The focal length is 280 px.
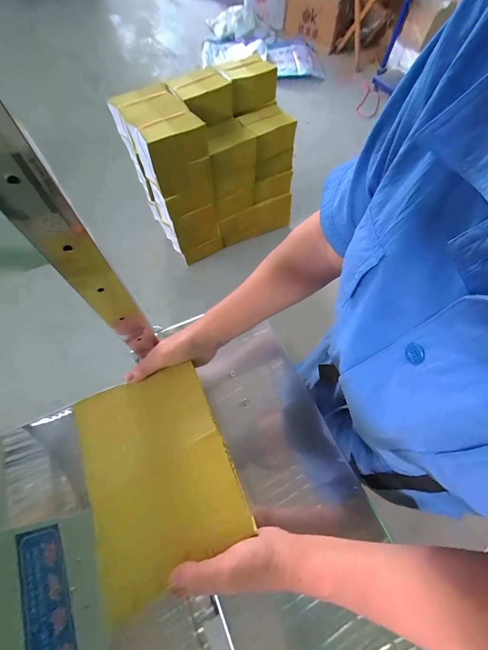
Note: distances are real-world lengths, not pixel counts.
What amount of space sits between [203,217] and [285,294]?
1.05 metres

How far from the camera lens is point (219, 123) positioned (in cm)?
113.1

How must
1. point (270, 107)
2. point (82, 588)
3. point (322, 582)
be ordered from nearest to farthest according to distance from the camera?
point (322, 582), point (82, 588), point (270, 107)

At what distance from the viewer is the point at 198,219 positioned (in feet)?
4.24

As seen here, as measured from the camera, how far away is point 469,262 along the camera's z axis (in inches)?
6.74

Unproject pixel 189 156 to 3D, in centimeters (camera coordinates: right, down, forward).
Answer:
(-22.1, -68.6, 112.2)

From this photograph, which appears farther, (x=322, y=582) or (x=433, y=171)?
(x=322, y=582)

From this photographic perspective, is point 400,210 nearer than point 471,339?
No

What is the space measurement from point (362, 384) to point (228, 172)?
1206 mm

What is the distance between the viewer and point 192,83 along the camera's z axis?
1064 millimetres

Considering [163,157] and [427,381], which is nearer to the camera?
[427,381]

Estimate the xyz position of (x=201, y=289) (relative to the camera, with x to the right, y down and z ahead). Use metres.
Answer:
(-0.230, -0.192, 1.497)

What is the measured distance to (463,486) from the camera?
201 mm

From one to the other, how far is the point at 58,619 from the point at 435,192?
77.8cm

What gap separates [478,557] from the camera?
26.2 centimetres

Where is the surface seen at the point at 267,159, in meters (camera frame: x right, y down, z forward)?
(0.107, -0.754, 1.258)

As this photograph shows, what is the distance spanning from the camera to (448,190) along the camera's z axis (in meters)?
0.19

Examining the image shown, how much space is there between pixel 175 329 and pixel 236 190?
3.273ft

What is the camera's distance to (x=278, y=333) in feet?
2.09

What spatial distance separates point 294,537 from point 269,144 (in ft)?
4.54

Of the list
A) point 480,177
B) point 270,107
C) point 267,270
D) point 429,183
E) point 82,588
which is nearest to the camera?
point 480,177

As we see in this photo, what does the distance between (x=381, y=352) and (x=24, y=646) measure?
0.64m

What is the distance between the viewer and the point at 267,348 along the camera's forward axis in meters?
0.65
